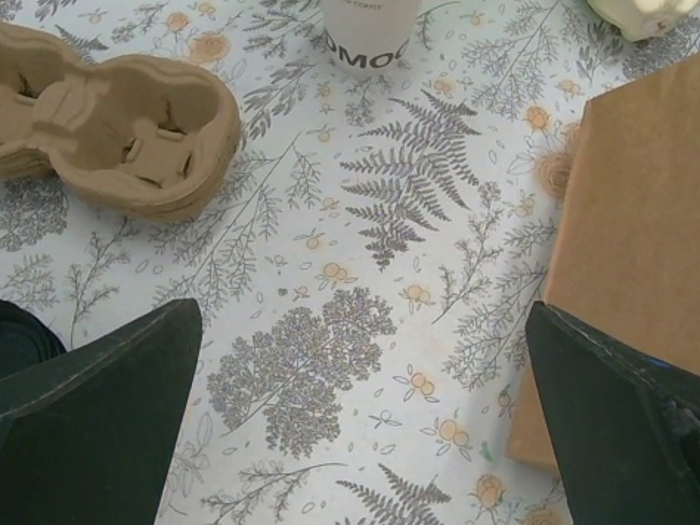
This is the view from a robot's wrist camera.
(1) Now determine: the point at (235, 338) or the point at (257, 114), which is farther from the camera?
Solution: The point at (257, 114).
(2) Could you estimate how far the point at (87, 261) is from the camera?
Solution: About 40.1cm.
(3) How far away does the point at (545, 117) sit from the point where this was shot?
Solution: About 46.1cm.
(4) From this vantage point, how far off is the point at (55, 351)?
Solution: About 34.7cm.
(5) Which sits in front relative to the camera, the point at (189, 202) or the point at (570, 115)?
Solution: The point at (189, 202).
